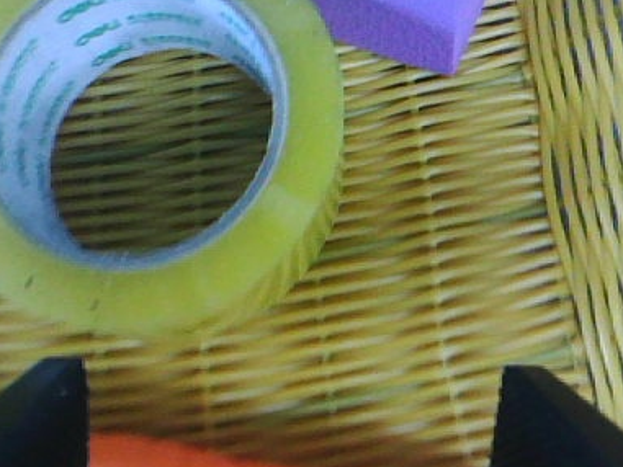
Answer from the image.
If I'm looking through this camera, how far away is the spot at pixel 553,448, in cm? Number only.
9
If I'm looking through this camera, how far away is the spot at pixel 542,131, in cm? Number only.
24
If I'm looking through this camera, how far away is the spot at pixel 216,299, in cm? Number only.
20
